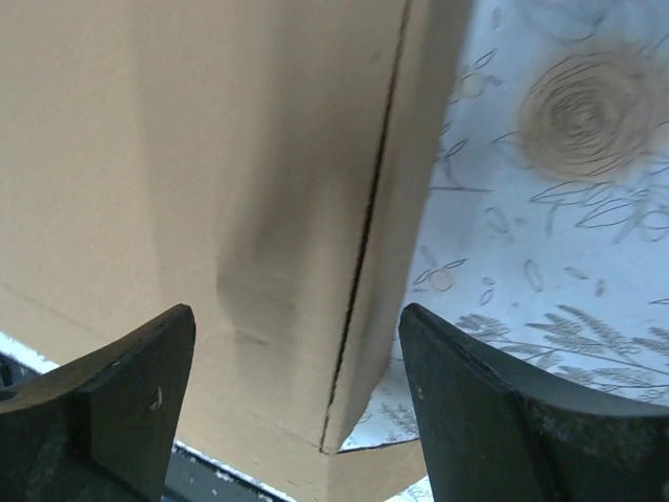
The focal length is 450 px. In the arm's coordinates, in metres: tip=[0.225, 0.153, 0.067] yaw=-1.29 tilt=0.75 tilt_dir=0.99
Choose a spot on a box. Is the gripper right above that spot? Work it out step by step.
Box: pixel (179, 157)
Where the gripper would land: (296, 311)
Offset right in the image ~ -0.039 m
Offset up in the image ~ 0.049 m
Image right, in the arm's axes = (cos(yaw), sin(yaw)) = (cos(-1.29), sin(-1.29)) = (0.277, -0.961)
Image up, in the arm's axes = (-sin(yaw), cos(yaw)) = (0.961, 0.277)
Move = offset right * image right + offset up * image up = -0.039 * (0.277, -0.961) + 0.049 * (0.961, 0.277) = (0.036, 0.051) m
Goal = tip + move = (0.225, 0.153) + (0.036, 0.051) = (0.261, 0.204) m
Length of the move = sqrt(0.036**2 + 0.051**2) = 0.062 m
Lined up (within 0.02 m)? 0.062 >= 0.02, so no
